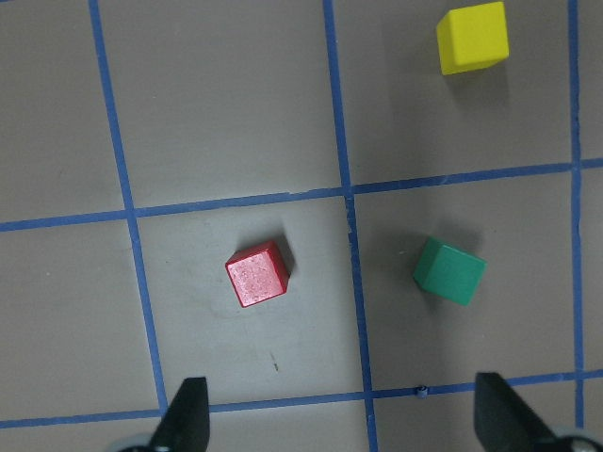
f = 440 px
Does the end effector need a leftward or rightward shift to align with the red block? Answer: left
